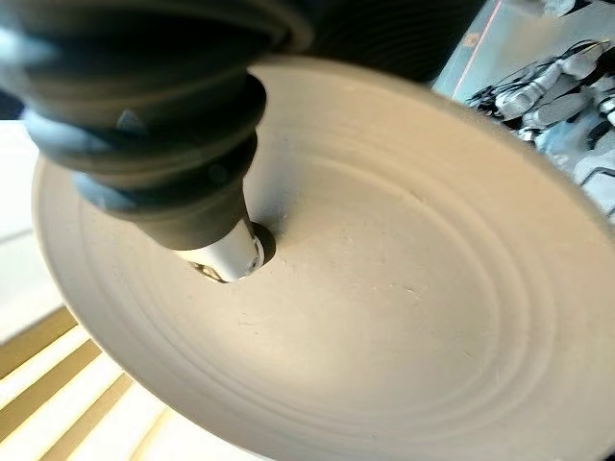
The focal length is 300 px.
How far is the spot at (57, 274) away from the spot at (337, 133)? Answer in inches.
5.0 inches.

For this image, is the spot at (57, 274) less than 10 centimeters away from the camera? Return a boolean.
False

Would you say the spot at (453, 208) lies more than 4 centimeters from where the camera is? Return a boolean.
True

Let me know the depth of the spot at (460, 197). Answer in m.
0.074 meters.

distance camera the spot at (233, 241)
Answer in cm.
8.5 centimeters.

